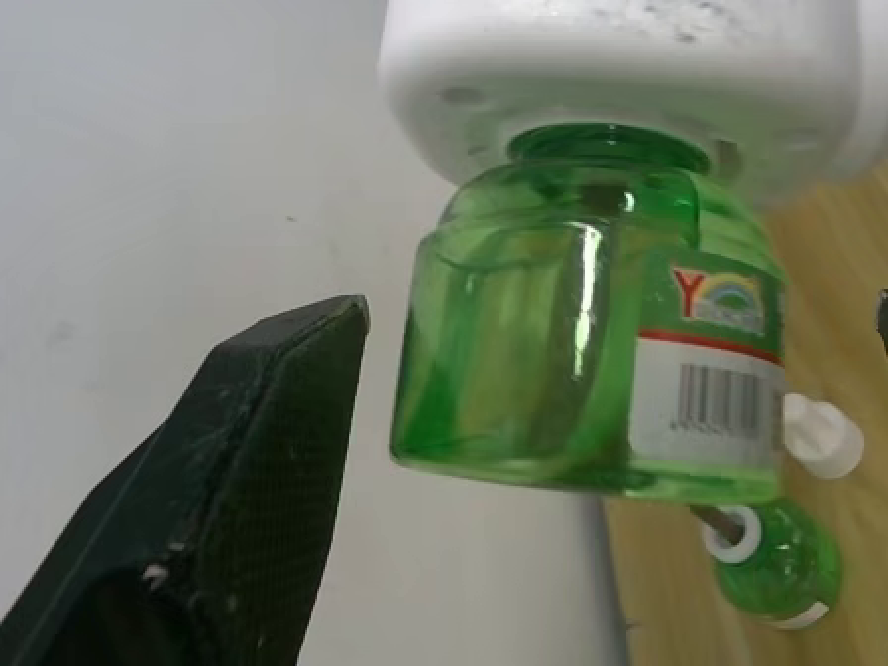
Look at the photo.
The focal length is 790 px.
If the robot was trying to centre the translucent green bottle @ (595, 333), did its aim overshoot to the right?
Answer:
No.
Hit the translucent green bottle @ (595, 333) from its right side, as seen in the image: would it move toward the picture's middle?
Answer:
Yes.
